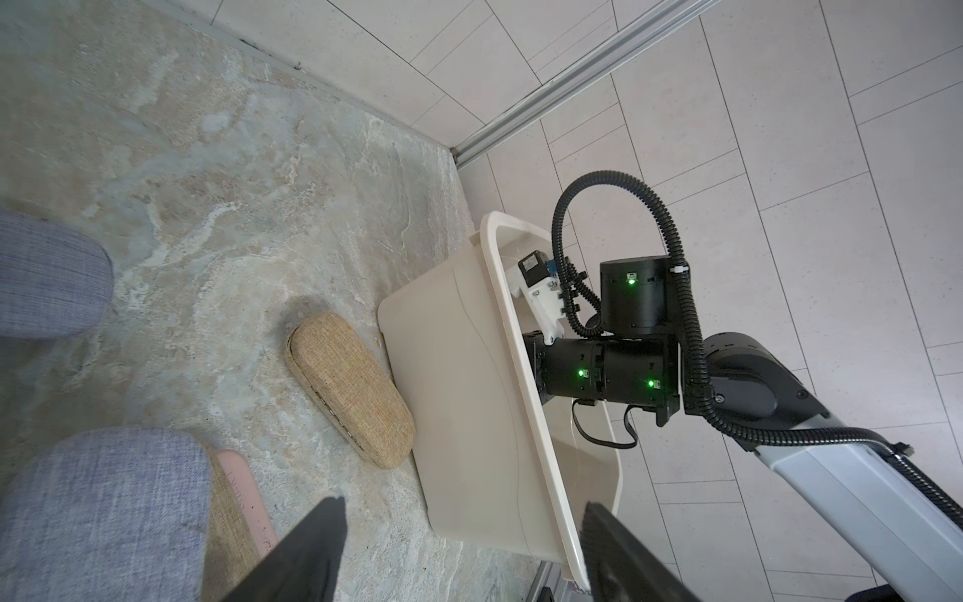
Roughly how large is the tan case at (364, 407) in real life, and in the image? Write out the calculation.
Real size: about 15.2 cm
Endpoints: (301, 324), (403, 458)
Size in the image = sqrt((403 - 301)^2 + (458 - 324)^2) = 168 px
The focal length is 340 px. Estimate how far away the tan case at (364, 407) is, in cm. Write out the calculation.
Distance = focal length * real size / size in the image = 340 * 15.2 / 168 = 30.8 cm
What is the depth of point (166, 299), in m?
0.232
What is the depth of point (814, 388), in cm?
50.2
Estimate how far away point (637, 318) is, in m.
0.253
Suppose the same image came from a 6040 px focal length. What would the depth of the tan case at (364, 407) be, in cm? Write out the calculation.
Distance = focal length * real size / size in the image = 6040 * 15.2 / 168 = 546.5 cm
